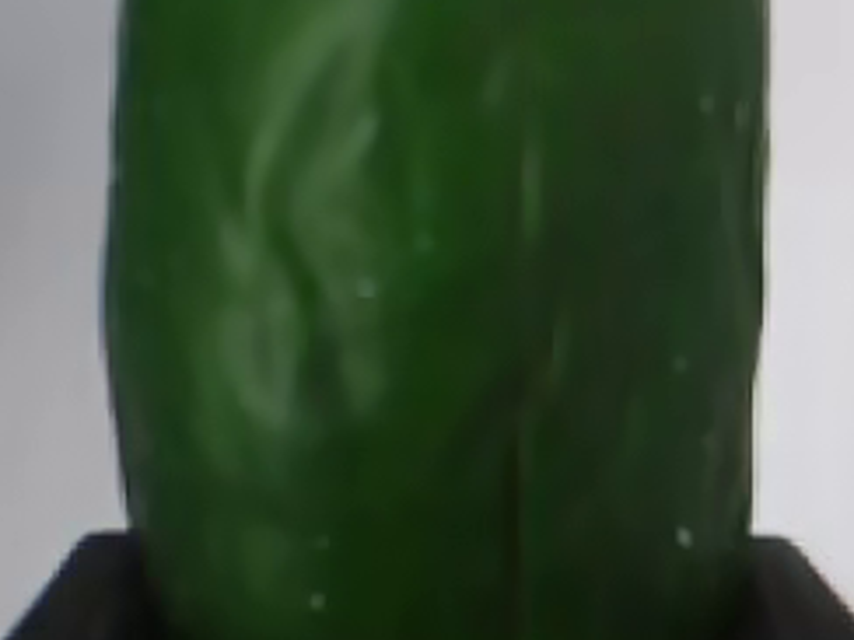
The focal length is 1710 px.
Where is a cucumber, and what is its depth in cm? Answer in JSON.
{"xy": [446, 89], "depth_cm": 8.8}
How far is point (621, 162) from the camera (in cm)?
9.1
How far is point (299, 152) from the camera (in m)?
0.090
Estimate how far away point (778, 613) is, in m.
0.102
